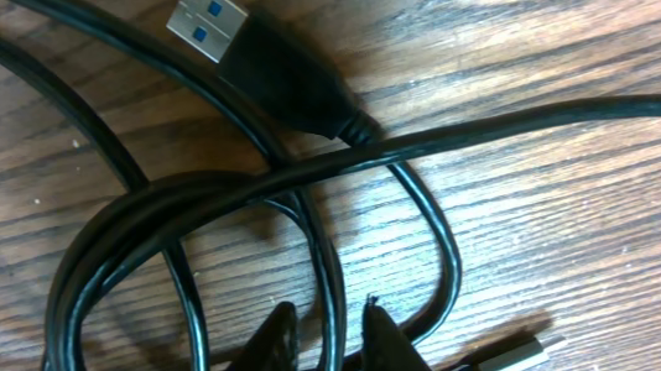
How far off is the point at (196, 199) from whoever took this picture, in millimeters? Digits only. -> 94
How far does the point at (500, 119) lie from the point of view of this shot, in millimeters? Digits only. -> 97
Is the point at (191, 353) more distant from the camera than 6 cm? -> Yes
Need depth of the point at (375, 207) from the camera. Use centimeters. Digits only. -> 10.6
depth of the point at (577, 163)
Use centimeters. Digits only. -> 10.4
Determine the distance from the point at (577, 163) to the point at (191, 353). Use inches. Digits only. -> 4.9
